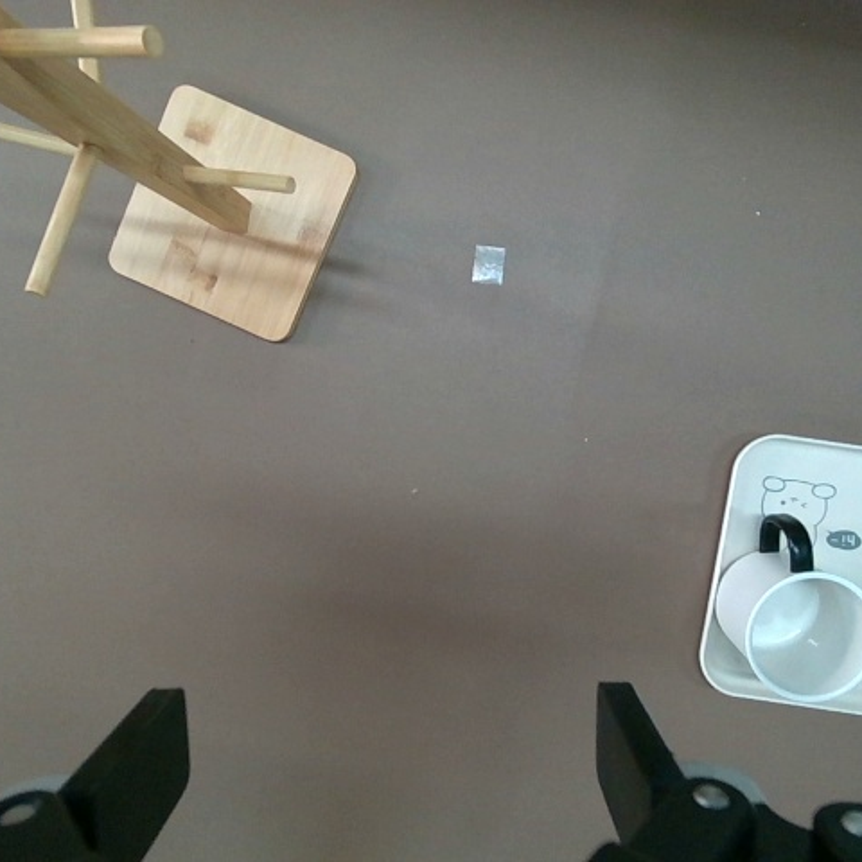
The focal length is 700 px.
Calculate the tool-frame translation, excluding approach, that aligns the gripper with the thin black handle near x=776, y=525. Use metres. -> Move 0.261 m to the right and 0.033 m down.
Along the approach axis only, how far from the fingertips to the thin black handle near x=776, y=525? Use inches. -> That'd be 13.9 in.
